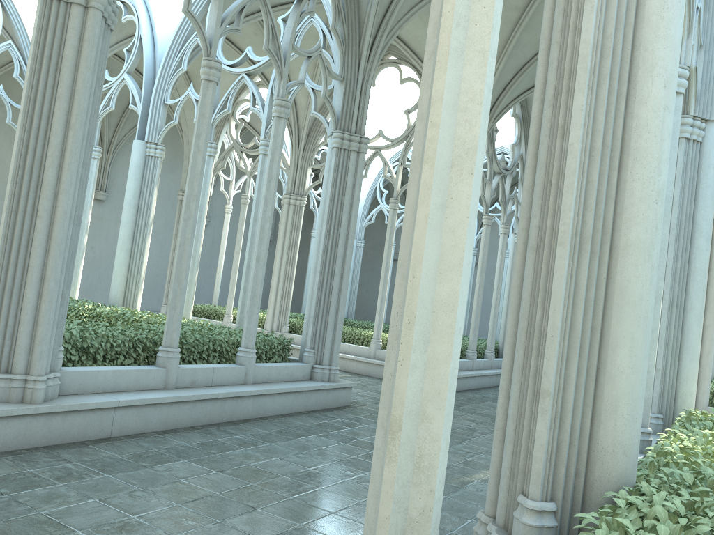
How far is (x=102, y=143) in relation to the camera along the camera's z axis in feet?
65.4

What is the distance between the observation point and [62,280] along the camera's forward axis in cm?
547

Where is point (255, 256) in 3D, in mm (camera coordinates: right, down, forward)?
(-1299, -138, 7916)

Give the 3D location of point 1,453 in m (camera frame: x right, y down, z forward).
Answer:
(-2.83, 1.48, 4.93)

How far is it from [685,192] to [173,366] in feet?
19.4

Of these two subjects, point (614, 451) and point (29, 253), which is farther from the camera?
point (29, 253)

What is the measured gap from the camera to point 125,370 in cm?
626

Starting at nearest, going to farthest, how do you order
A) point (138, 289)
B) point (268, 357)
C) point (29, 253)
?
1. point (29, 253)
2. point (268, 357)
3. point (138, 289)

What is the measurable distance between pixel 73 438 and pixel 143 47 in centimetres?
892

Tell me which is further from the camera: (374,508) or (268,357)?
(268,357)

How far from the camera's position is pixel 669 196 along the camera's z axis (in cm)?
554

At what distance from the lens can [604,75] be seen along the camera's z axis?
2.83 m

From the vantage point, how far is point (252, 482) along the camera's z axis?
198 inches

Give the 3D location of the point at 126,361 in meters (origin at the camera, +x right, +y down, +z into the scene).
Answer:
(-2.51, 1.03, 6.75)

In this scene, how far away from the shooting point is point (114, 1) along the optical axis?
18.9ft

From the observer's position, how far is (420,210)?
5.14ft

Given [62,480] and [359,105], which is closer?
[62,480]

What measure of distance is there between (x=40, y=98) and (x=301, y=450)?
4.07 m

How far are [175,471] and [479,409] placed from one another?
6874mm

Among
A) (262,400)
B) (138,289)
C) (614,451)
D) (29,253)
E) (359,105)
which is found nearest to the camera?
(614,451)

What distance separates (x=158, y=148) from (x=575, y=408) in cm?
1054

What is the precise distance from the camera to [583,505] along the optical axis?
2785mm

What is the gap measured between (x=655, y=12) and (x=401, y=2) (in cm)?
706
